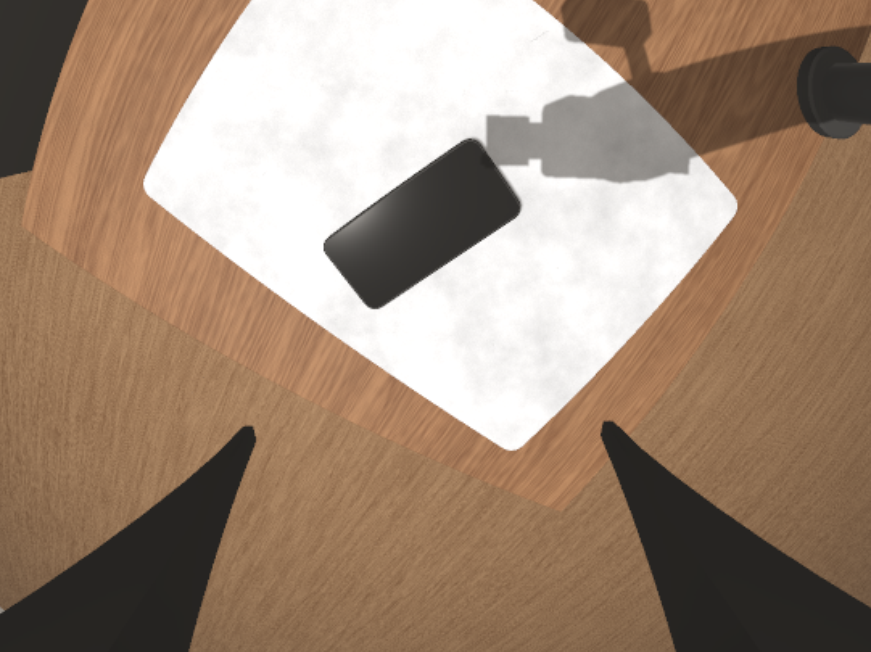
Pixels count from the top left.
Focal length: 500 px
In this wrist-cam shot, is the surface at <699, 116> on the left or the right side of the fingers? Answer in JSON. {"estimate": "right"}
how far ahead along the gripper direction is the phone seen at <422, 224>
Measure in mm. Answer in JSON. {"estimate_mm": 288}
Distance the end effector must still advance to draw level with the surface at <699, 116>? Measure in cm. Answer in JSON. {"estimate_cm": 29.0}
